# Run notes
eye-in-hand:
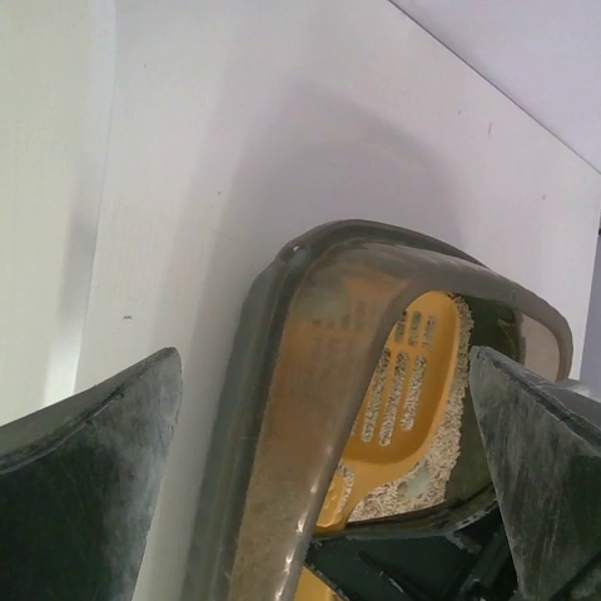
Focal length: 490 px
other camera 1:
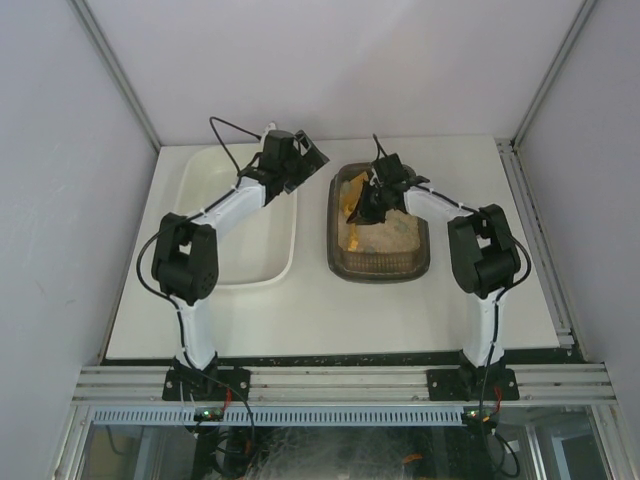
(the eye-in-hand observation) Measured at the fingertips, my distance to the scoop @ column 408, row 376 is 9.2 inches.
